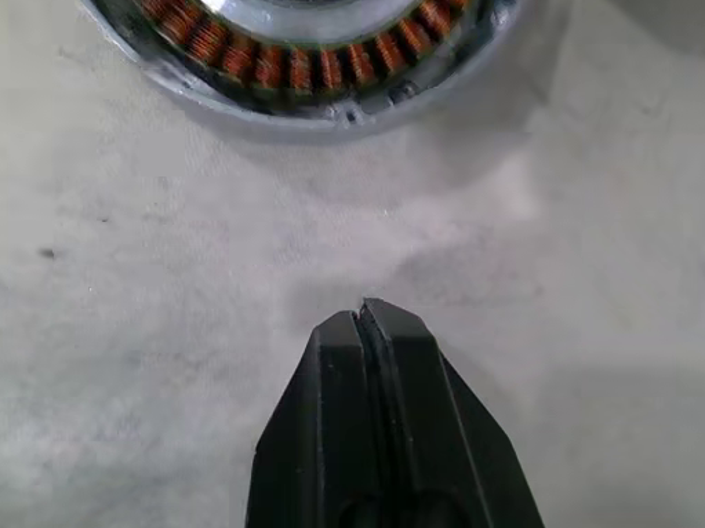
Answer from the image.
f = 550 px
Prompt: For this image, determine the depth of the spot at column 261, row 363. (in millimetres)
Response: 120 millimetres

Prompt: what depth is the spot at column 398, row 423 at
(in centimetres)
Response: 6.7 centimetres

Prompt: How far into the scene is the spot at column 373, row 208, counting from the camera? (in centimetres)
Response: 12.3 centimetres

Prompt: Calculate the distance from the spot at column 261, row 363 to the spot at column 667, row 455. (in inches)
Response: 3.9 inches

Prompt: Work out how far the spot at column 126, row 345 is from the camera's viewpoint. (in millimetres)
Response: 115 millimetres

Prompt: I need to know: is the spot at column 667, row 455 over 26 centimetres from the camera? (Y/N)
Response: N

